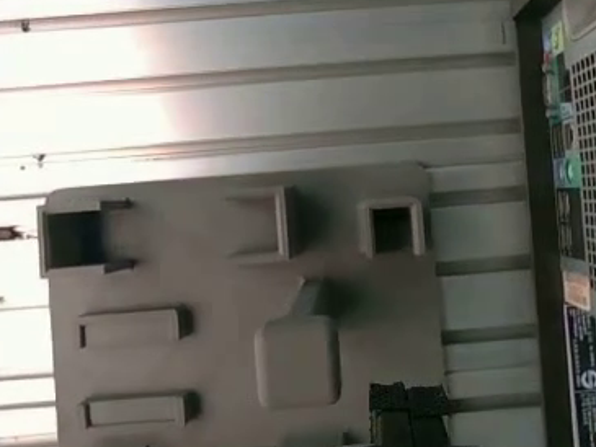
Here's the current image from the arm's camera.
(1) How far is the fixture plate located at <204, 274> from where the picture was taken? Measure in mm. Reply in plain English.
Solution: Seen from the camera, the fixture plate located at <204, 274> lies at a depth of 373 millimetres.
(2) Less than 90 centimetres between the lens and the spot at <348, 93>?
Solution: yes
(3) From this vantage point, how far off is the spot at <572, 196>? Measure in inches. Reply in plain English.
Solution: The spot at <572, 196> appears at a camera distance of 12.6 inches.
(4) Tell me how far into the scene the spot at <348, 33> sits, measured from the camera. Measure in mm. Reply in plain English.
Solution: In camera coordinates, the spot at <348, 33> has a depth of 367 millimetres.
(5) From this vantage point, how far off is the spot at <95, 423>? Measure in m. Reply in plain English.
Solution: Seen from the camera, the spot at <95, 423> lies at a depth of 0.373 metres.
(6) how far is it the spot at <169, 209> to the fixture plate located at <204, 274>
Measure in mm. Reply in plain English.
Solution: As the crow flies, the spot at <169, 209> to the fixture plate located at <204, 274> is 42 millimetres.
